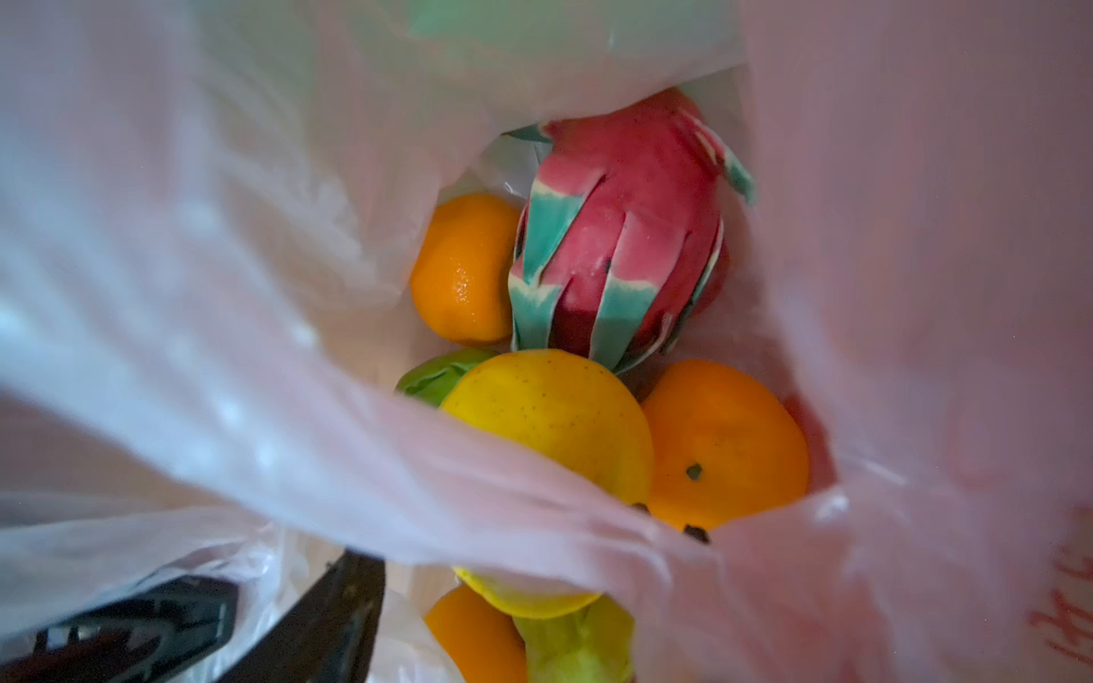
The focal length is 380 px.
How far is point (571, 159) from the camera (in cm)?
14.1
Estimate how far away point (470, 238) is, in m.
0.169
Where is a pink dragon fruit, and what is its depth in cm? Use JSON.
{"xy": [620, 235], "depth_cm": 13.6}
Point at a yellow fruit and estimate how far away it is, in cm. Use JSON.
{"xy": [548, 399], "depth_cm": 11.4}
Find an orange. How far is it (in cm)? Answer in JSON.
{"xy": [730, 449], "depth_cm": 14.1}
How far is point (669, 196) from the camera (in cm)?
13.4
